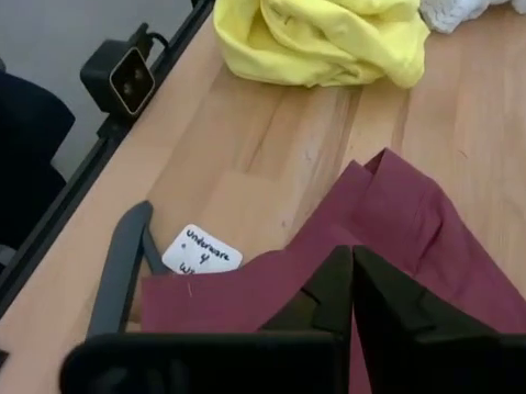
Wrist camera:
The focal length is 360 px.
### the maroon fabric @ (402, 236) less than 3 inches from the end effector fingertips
nope

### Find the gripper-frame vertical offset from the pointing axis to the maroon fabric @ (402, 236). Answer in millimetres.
down: 64

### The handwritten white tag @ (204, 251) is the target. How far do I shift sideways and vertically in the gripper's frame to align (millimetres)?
left: 91, then down: 72

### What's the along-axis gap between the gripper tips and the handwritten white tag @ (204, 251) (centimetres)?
13.3

